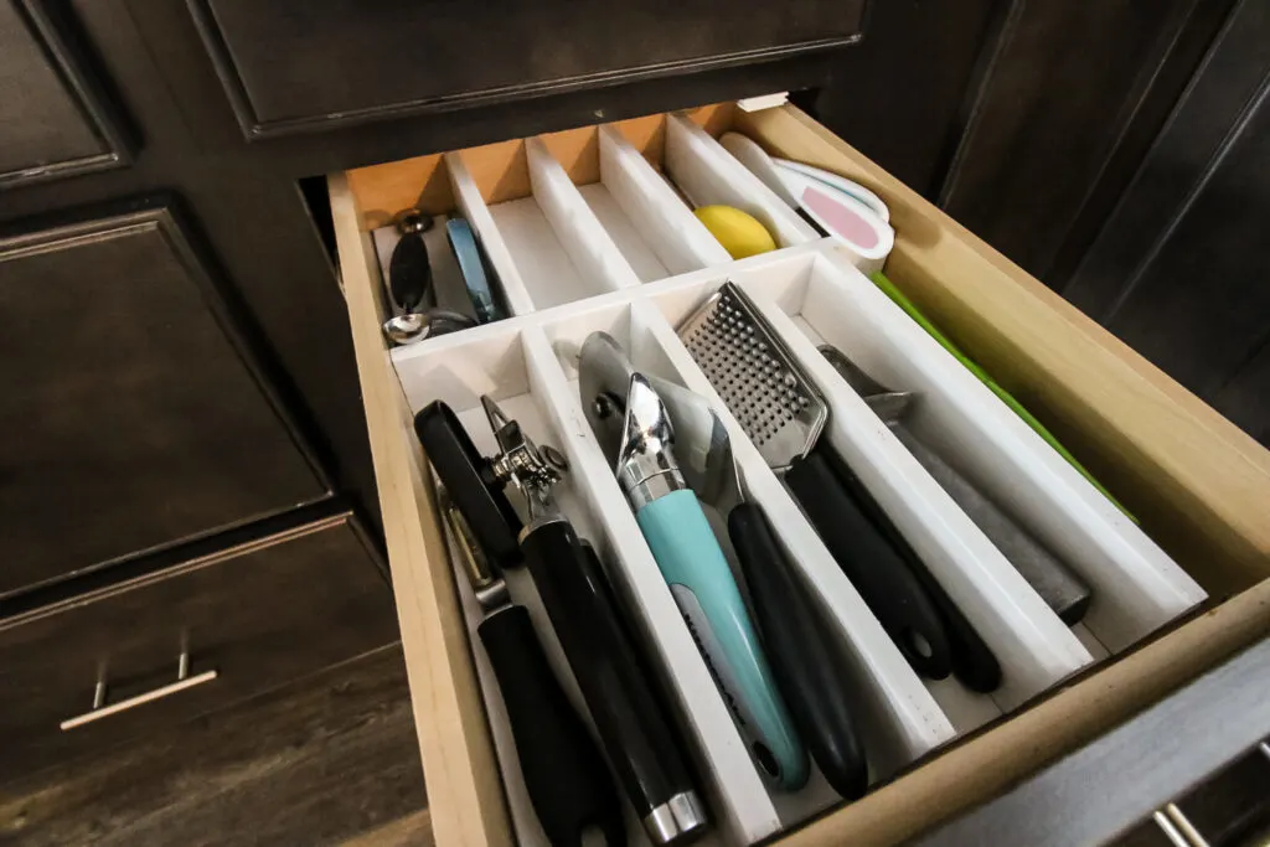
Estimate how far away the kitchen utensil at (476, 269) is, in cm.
57.7
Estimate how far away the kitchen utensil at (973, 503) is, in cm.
43.2
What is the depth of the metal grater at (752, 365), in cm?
50.4
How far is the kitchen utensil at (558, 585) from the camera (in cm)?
38.4
